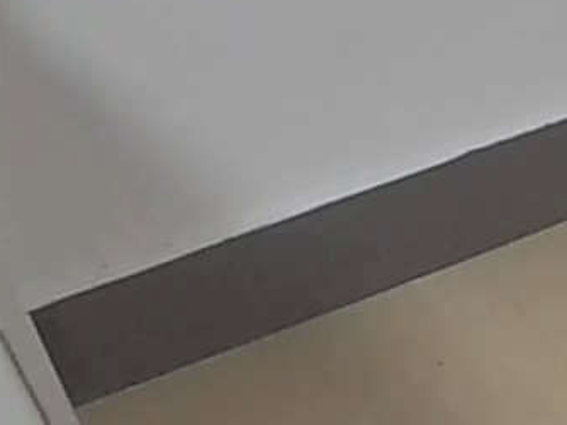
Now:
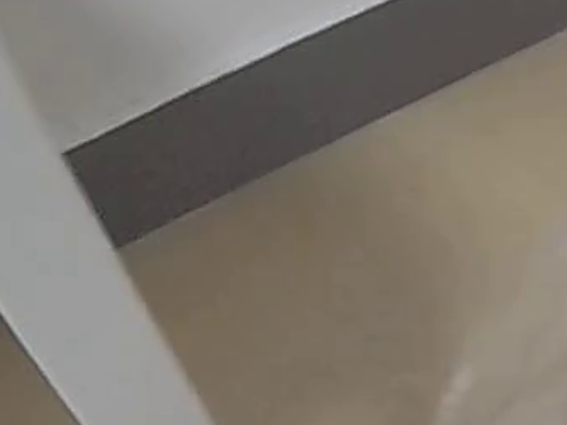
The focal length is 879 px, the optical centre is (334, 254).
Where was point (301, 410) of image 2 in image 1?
out of view
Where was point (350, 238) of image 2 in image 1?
[367, 408]
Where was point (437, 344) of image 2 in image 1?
out of view
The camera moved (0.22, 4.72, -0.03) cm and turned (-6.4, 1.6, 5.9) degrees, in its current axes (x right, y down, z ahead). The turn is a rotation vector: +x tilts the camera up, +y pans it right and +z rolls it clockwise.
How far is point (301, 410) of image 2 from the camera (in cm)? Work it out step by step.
Match in image 1: out of view, so can't triangulate
Depth ≈ 50.6 cm
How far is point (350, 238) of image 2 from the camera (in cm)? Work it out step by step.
Match in image 1: (367, 408)
Lens distortion: small
Corrected for the turn = (367, 408) rotated by (6.4, -1.6, -5.9) degrees = (353, 306)
Parallax in y = 306 - 238 = 68 px
Pixels from centre = 306 - 254 = 52 px
Depth = (focal length * move down - pixels from centre * move ahead) / parallax = (879 * 4.72 - 52 * (-0.03)) / 68 = (4148.88 - (-1.56)) / 68 = 4150.44 / 68 = 61.0 cm
